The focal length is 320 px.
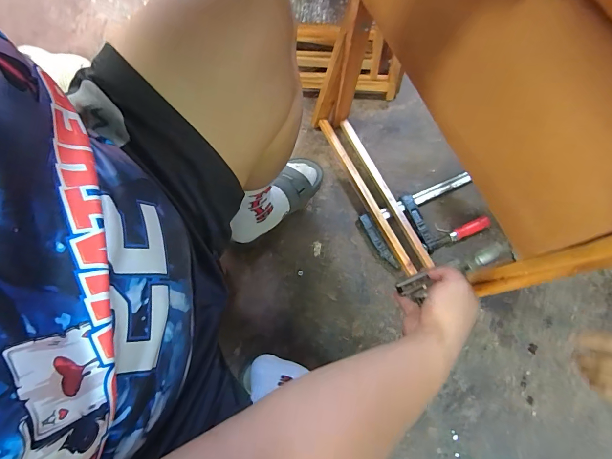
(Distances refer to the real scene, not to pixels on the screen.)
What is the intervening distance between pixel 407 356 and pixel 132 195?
0.303 meters

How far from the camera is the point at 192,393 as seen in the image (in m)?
0.341

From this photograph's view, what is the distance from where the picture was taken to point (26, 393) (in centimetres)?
14.7

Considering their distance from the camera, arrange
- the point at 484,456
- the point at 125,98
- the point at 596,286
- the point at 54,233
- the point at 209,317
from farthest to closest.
the point at 596,286, the point at 484,456, the point at 209,317, the point at 125,98, the point at 54,233

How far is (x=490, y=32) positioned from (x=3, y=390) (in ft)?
1.570

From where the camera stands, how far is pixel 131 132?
0.329 m

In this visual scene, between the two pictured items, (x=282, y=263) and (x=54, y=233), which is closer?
(x=54, y=233)

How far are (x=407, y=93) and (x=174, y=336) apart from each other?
856 mm

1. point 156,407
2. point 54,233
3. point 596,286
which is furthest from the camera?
point 596,286

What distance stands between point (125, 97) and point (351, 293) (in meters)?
0.590

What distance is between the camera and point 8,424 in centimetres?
13.6

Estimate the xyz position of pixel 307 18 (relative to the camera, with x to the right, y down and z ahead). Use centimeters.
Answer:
(0.3, -58.7, 89.6)

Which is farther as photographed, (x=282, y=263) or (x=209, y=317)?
(x=282, y=263)

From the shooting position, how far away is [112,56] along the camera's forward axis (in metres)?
0.328

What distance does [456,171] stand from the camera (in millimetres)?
809

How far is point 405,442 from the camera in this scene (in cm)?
67.6

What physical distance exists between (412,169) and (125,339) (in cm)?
77.0

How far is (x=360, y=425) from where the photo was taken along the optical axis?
0.290m

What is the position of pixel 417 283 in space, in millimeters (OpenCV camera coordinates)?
(164, 81, 476)

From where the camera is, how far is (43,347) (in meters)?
0.166

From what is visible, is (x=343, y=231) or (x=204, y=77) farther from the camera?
(x=343, y=231)

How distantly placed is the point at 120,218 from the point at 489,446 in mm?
815

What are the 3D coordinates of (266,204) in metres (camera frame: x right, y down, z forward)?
(-0.079, -0.050, 0.640)
